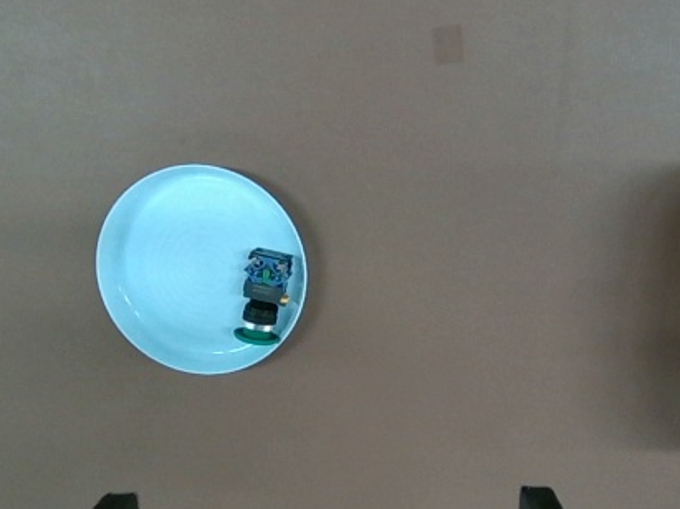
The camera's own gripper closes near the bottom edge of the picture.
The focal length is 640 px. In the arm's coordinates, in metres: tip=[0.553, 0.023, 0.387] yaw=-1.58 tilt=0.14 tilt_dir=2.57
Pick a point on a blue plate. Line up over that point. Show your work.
Blue plate: at (179, 235)
Where the gripper would land: (397, 235)
Gap right in the image: about -0.190 m
Gap up in the image: about 0.001 m
Image right, in the arm's axes = (cos(yaw), sin(yaw)) = (cos(-1.58), sin(-1.58)) = (-0.009, -1.000)
Image up, in the arm's axes = (-sin(yaw), cos(yaw)) = (1.000, -0.009)
Move = gap right * image right + gap up * image up = -0.190 * (-0.009, -1.000) + 0.001 * (1.000, -0.009) = (0.003, 0.190) m
Target = tip + move = (0.553, 0.023) + (0.003, 0.190) = (0.556, 0.213) m
Distance to move = sqrt(0.003^2 + 0.190^2) = 0.190 m
Already lined up (within 0.02 m)? 0.190 >= 0.02, so no
